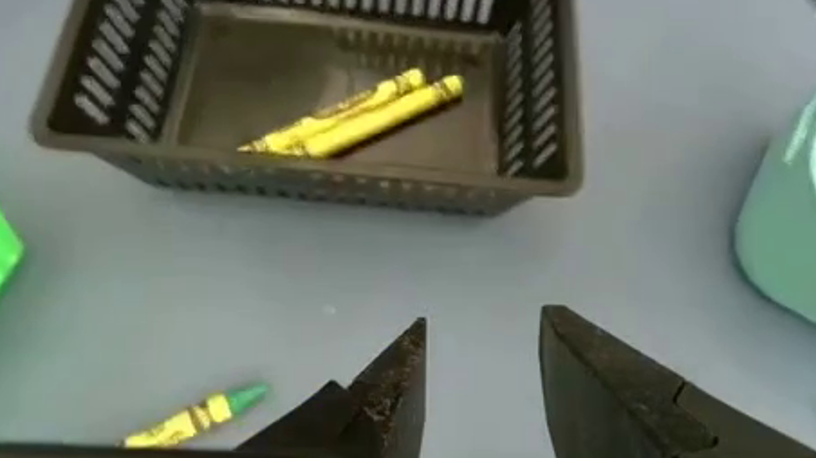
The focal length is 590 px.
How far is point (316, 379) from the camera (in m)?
0.20
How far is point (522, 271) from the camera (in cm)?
21.6
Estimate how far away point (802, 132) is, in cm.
19.2
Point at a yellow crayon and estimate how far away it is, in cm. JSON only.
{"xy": [407, 82], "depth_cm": 23.0}
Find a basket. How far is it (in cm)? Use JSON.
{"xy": [255, 8], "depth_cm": 24.1}
